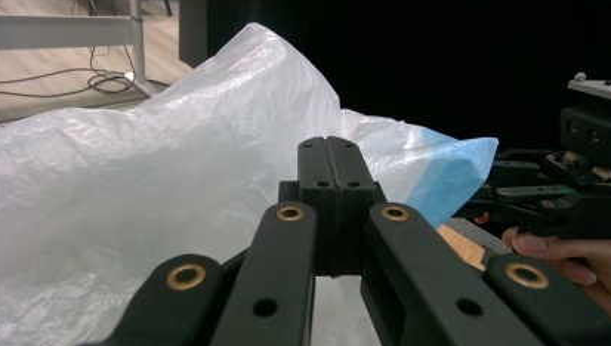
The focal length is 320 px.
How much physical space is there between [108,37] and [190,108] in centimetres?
192.6

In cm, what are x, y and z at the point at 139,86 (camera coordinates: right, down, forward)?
(-97.6, -51.0, 188.5)

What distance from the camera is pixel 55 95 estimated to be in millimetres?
1653

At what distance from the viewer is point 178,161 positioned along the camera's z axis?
0.146 metres

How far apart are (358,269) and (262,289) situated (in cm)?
4.5

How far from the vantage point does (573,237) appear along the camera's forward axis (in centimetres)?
19.1

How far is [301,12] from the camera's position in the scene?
4.617ft

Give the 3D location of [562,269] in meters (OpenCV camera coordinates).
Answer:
(0.174, 0.065, 0.214)

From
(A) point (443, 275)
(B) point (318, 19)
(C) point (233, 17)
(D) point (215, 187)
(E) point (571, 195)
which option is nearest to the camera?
(A) point (443, 275)

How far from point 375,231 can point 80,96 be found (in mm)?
2060

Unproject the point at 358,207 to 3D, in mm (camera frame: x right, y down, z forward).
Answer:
(15, 10, 88)

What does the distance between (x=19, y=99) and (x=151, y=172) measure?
1.952 meters

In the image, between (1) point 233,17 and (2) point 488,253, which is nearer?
(2) point 488,253

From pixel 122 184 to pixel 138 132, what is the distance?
24 millimetres

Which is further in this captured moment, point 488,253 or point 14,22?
point 14,22

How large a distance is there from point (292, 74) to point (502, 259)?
14.1cm

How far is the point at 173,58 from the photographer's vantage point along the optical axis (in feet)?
7.756

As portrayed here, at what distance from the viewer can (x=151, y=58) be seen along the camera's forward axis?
227.4 centimetres

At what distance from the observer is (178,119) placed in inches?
5.89

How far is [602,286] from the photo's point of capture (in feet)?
0.706

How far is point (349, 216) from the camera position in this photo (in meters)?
0.088

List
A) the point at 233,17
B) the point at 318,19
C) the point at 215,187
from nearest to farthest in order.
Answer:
the point at 215,187
the point at 318,19
the point at 233,17

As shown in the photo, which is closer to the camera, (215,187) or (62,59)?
(215,187)
